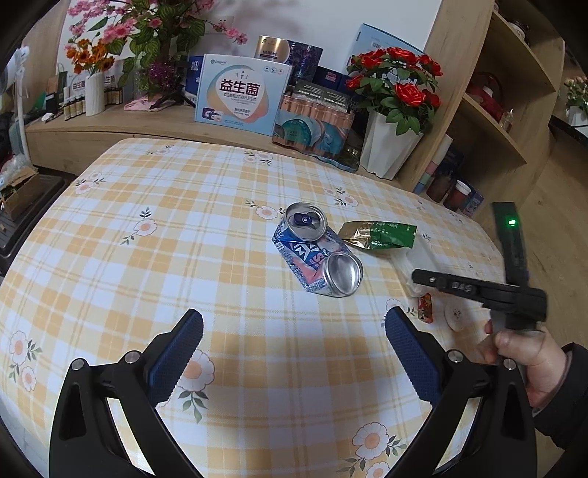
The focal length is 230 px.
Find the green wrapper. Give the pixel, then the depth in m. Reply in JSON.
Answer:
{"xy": [382, 235], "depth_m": 0.289}

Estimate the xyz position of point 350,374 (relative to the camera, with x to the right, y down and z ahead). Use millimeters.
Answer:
(55, 123, 185)

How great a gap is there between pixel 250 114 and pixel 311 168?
309 millimetres

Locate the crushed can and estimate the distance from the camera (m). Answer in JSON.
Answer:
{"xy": [317, 250], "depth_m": 0.270}

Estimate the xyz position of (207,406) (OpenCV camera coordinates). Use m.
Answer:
(-0.067, 0.126, 0.134)

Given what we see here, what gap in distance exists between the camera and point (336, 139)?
1.812 feet

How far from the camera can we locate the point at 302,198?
1.219 ft

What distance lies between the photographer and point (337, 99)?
607 mm

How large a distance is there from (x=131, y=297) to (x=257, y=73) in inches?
24.78

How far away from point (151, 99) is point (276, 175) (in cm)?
77.3

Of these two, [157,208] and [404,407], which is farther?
[157,208]

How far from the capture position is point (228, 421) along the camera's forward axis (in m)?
0.129

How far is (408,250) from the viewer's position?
28.4cm

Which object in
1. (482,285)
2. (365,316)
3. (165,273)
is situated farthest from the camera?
(365,316)

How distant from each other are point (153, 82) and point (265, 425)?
3.457ft

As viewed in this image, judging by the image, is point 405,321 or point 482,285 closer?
point 405,321

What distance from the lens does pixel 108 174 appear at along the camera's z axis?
0.283 m

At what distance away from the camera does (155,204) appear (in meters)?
0.267

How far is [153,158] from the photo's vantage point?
1.133ft
